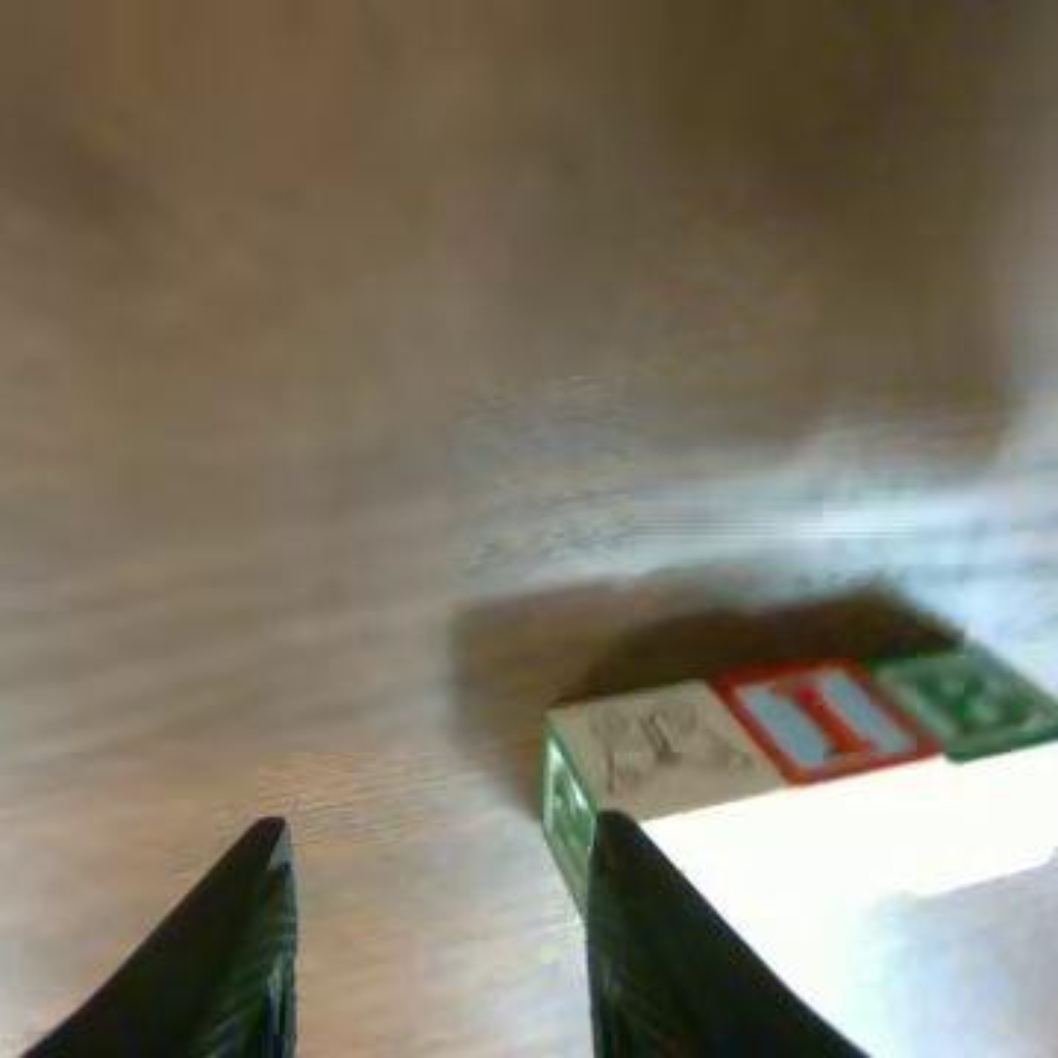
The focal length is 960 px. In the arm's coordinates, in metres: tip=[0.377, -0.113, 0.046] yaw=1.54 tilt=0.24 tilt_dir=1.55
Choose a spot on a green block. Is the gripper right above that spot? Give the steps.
Green block: at (971, 700)
Going straight down, the gripper lands at: (350, 587)
Offset right in the picture ≈ 0.108 m
Offset up in the picture ≈ -0.029 m
Picture right, in the arm's axes = (cos(yaw), sin(yaw)) = (cos(1.54), sin(1.54)) = (0.031, 1.000)
Picture up, in the arm's axes = (-sin(yaw), cos(yaw)) = (-1.000, 0.031)
Move = offset right · picture right + offset up · picture up = 0.108 · (0.031, 1.000) + (-0.029) · (-1.000, 0.031) = (0.032, 0.107) m
New position = tip + move = (0.377, -0.113) + (0.032, 0.107) = (0.409, -0.006) m
Length of the move = √(0.032² + 0.107²) = 0.112 m
Lined up (within 0.02 m)? 0.112 ≥ 0.02, so no
